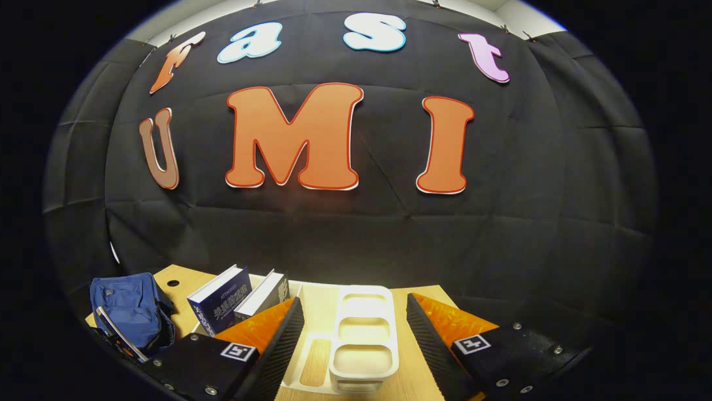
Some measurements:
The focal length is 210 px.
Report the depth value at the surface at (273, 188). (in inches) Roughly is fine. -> 20
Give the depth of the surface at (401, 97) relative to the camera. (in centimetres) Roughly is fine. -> 47
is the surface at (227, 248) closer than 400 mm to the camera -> no
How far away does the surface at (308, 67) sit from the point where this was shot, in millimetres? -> 442
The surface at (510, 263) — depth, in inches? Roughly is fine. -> 24
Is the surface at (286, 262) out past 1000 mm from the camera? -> no
